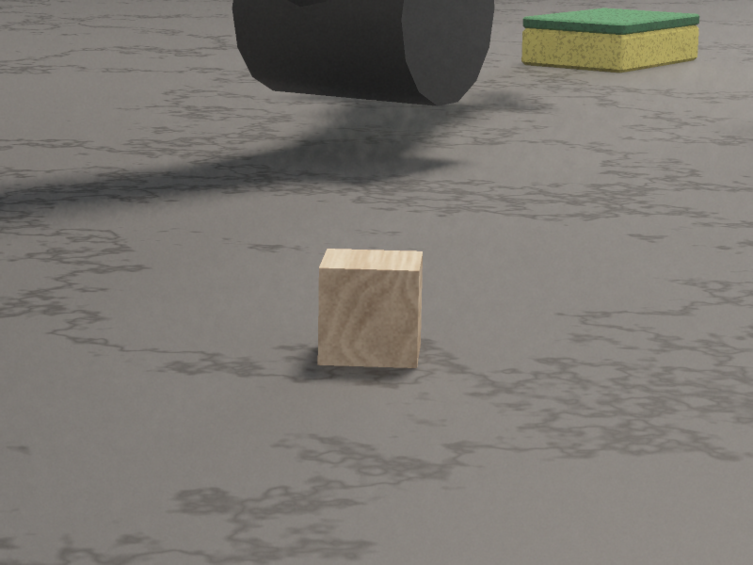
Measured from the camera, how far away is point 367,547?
0.317 m

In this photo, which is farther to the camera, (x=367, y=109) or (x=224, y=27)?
(x=224, y=27)

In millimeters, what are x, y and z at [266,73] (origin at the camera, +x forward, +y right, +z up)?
(720, -40, 76)

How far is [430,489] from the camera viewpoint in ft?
1.139

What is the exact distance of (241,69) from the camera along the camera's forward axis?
1.026 m

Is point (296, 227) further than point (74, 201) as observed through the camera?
No

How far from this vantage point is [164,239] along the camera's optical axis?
22.35 inches

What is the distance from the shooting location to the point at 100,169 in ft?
2.266

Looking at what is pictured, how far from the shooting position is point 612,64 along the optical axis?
1.040 m

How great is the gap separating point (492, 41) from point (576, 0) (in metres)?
0.395

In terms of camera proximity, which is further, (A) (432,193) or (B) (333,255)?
(A) (432,193)

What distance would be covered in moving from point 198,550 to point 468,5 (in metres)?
0.425

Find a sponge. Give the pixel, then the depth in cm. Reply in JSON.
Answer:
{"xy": [610, 40], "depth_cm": 103.9}

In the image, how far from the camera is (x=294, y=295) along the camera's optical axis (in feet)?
1.636

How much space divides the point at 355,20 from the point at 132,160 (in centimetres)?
9.8

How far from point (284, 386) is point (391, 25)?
286 millimetres

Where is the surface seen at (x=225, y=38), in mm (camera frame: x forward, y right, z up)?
(1200, -92, 149)

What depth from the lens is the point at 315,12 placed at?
691 mm
